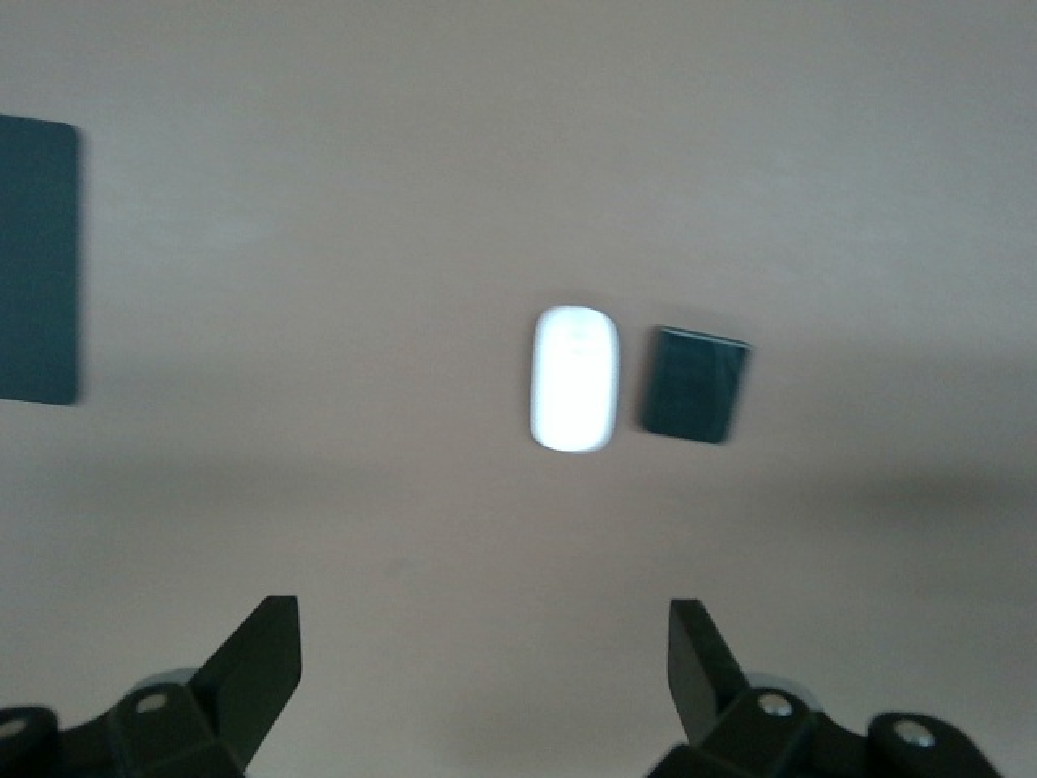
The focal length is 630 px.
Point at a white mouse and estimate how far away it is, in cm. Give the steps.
Position in the image: (577, 341)
Endpoints: (575, 307), (575, 451)
Span in pixels = 451 - 307 = 144 px
Physical span ≈ 11.2 cm
Distance from the camera = focal length × physical span / span in pixels = 630 × 11.2 / 144 = 49.0 cm
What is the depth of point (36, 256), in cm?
46.6
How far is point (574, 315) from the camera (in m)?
0.47
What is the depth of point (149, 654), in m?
0.52
